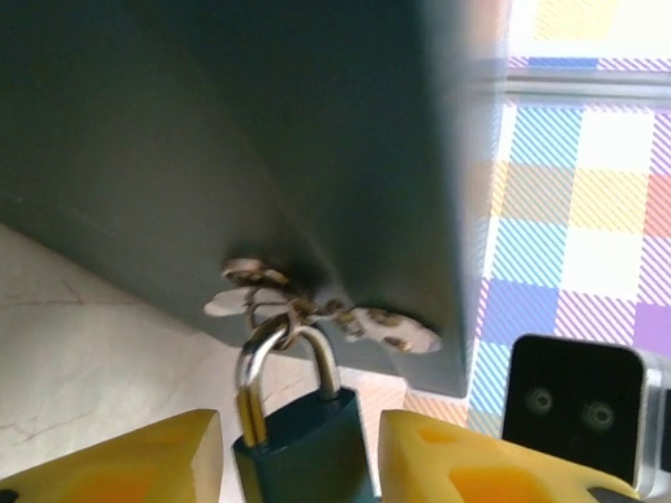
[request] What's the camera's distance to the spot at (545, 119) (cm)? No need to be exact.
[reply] Around 77 cm.
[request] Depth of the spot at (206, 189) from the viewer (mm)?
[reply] I'd say 65 mm.
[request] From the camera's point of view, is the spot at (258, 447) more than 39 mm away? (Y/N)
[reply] Y
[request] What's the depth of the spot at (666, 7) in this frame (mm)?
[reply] Somewhere near 604 mm.
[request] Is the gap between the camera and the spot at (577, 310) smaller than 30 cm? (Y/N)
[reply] N
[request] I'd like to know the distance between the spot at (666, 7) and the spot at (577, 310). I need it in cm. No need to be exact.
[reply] I'd say 37 cm.
